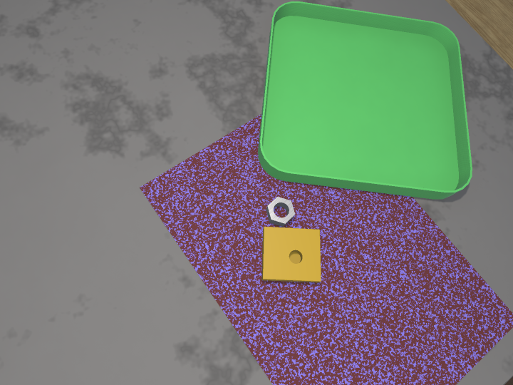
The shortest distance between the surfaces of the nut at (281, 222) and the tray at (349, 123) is 3 cm.
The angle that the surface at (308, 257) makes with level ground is 0 degrees.
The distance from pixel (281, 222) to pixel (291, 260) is 5 cm.
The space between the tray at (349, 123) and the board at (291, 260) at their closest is 7 cm.
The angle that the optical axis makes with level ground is 70 degrees.
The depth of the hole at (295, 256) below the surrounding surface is 1 cm.
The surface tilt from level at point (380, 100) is 0 degrees.
